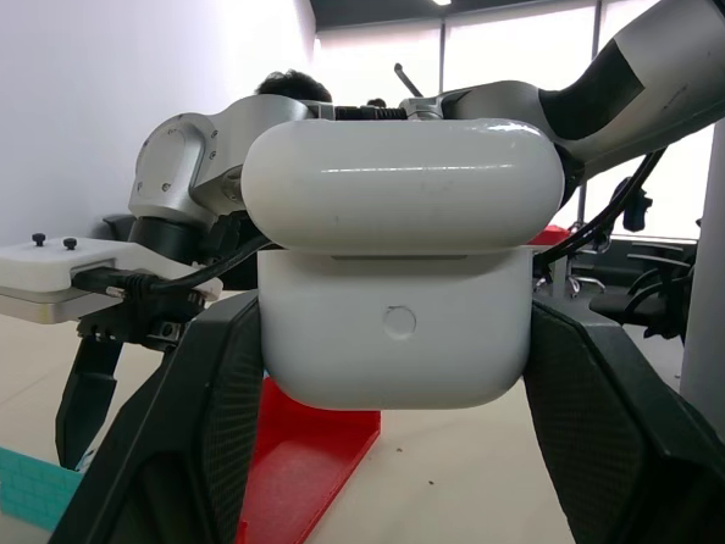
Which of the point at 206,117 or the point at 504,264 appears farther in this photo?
the point at 206,117

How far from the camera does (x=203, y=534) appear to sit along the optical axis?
64 mm

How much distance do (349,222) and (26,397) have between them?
1.257 ft

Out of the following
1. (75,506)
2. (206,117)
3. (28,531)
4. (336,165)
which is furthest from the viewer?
(206,117)

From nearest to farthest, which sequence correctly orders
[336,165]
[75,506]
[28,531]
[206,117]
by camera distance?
1. [75,506]
2. [336,165]
3. [28,531]
4. [206,117]

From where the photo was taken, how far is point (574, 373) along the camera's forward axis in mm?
73

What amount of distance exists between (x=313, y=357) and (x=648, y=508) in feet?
0.178

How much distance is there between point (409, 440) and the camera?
1.075 feet

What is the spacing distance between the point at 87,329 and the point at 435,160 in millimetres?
231

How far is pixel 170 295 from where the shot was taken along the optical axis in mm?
234

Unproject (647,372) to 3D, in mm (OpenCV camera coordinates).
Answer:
(39, 14, 65)

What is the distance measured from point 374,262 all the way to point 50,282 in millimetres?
167

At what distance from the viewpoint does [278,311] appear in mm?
86

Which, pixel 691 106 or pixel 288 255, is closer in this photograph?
pixel 288 255

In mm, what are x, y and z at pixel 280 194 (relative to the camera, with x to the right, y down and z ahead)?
(-13, -12, 75)

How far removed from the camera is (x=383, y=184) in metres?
0.074

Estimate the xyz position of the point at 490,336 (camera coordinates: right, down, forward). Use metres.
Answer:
(0.022, 0.011, 0.084)

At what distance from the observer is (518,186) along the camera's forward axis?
0.073 metres

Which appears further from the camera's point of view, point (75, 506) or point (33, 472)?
point (33, 472)

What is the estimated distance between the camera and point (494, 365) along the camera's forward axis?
0.276ft

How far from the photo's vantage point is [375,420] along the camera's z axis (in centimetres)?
33.5

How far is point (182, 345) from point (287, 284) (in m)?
0.021

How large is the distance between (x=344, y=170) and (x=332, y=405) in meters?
0.044
